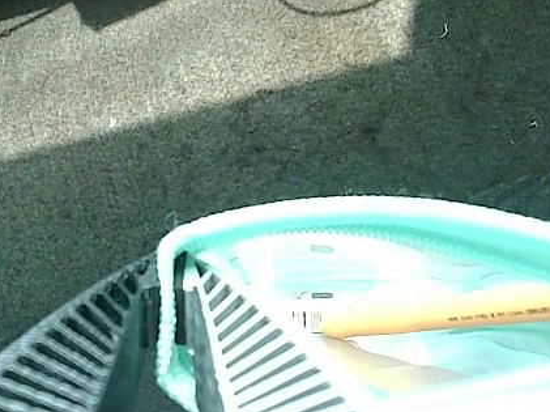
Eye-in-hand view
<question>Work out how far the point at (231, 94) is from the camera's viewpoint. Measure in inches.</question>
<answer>10.5 in.</answer>
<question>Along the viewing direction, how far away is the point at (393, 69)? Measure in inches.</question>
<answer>Roughly 10.7 in.</answer>
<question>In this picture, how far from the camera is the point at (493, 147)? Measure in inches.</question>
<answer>Close to 11.0 in.</answer>
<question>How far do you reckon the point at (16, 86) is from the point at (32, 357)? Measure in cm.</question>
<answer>roughly 19.8 cm</answer>
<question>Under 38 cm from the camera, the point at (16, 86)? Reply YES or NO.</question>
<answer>YES</answer>
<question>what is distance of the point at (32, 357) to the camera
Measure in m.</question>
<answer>It's roughly 0.093 m from the lens.</answer>
